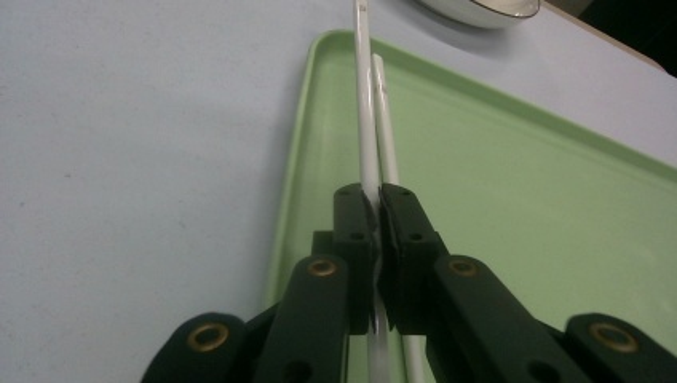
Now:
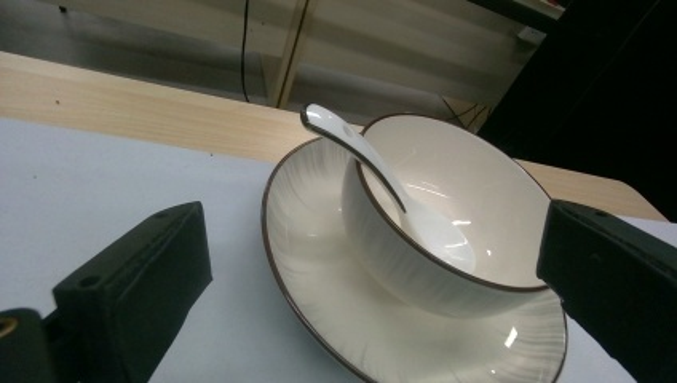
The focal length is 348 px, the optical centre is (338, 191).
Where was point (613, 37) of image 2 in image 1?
out of view
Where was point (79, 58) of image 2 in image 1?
out of view
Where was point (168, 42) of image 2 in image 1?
out of view
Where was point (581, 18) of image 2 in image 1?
out of view
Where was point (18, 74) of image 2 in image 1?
out of view
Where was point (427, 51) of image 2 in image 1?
out of view
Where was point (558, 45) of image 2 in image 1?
out of view
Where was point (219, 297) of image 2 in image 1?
out of view
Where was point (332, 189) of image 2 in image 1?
out of view
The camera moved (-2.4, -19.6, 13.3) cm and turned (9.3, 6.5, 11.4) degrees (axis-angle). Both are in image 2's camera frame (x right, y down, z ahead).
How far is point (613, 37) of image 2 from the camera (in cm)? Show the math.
In image 1: out of view, so can't triangulate
Depth by eye ≈ 107.4 cm
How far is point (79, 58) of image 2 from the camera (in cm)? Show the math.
In image 1: out of view, so can't triangulate
Depth by eye ≈ 127.5 cm
